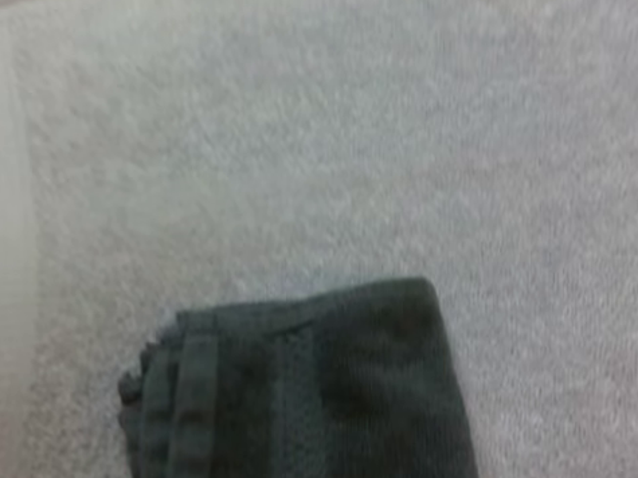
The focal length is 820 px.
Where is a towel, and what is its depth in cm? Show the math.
Position in the image: (314, 437)
Edge pixels: (130, 467), (466, 413)
Span in pixels = sqrt((466 - 130)**2 + (467 - 413)**2) = 340 px
Real span ~ 14.6 cm
Distance from the camera = focal length * real span / span in pixels = 820 * 14.6 / 340 = 35.2 cm
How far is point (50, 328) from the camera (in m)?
0.40
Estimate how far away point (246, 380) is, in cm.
35.4
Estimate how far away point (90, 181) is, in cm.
42.2
